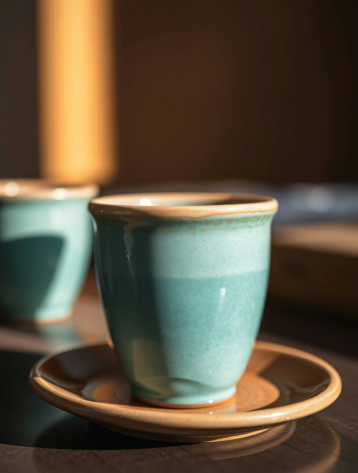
Length of the cup foot base at (x=183, y=405)? Use centimeters. Digits only.
4.4
What width must the gripper clear to close on the glazed ceramic mug at (x=183, y=288)? Use centimeters. Digits only.
9.4
The cup rim at (x=180, y=210): how long? Use centimeters. Digits only.
8.3
what is distance of the cup foot base at (x=183, y=405) to the camera
Use centimeters. Digits only.
37.8
How far does the cup rim at (x=180, y=210) lie from the point of view of this shot? Use centimeters. Digits only.
34.9
camera to the glazed ceramic mug at (x=183, y=288) distance pls
Use centimeters. Digits only.
36.0
